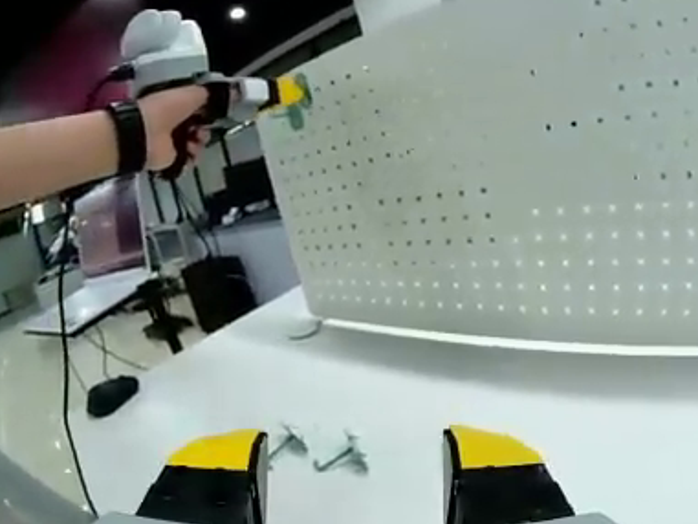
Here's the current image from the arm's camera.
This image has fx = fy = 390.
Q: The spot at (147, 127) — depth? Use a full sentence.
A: Looking through the camera, the spot at (147, 127) is about 0.261 m away.
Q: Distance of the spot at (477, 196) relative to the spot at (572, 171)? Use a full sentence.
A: The Euclidean distance from the spot at (572, 171) to the spot at (477, 196) measures 0.102 m.
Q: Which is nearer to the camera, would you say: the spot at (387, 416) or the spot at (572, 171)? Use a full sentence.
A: Between the spot at (387, 416) and the spot at (572, 171), the one more in the foreground is the spot at (572, 171).
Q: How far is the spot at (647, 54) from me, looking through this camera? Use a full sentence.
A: The estimated depth of the spot at (647, 54) from the camera is 0.211 m.
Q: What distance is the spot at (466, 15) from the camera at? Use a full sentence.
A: Seen from the camera, the spot at (466, 15) lies at a depth of 0.300 m.
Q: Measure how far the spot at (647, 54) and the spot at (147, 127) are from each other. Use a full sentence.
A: The straight-line distance between the spot at (647, 54) and the spot at (147, 127) is 0.411 m.
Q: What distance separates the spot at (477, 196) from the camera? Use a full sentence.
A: From the lens, the spot at (477, 196) is about 0.370 m away.
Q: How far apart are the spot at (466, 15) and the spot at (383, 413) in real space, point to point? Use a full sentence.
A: Measured point to point, the spot at (466, 15) and the spot at (383, 413) are 0.393 m apart.
